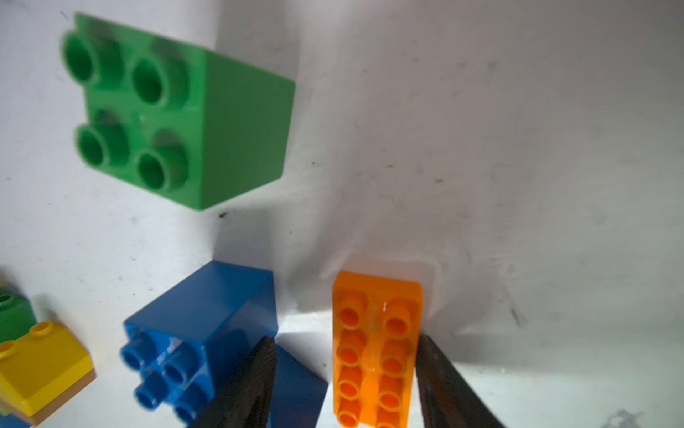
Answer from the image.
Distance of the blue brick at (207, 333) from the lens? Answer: Maybe 72 mm.
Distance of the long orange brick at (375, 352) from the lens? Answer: Maybe 85 mm.
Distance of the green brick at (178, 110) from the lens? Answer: Maybe 48 mm.
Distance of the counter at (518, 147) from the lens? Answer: Maybe 69 mm.
